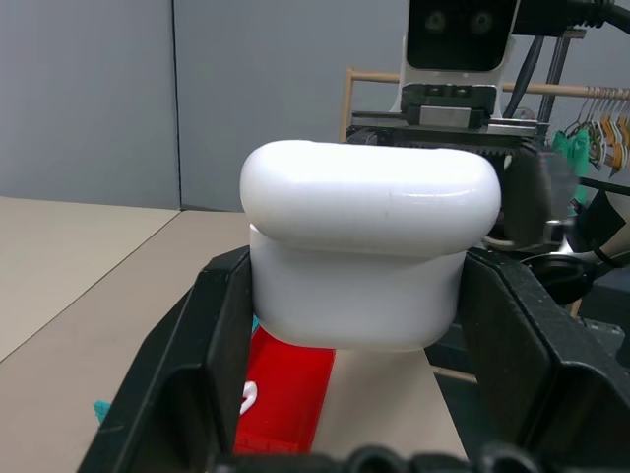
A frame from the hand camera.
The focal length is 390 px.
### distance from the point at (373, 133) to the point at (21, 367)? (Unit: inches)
15.1

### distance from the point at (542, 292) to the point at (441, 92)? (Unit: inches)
4.4

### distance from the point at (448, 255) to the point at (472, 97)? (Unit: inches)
3.9

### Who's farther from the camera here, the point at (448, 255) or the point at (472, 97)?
point at (472, 97)

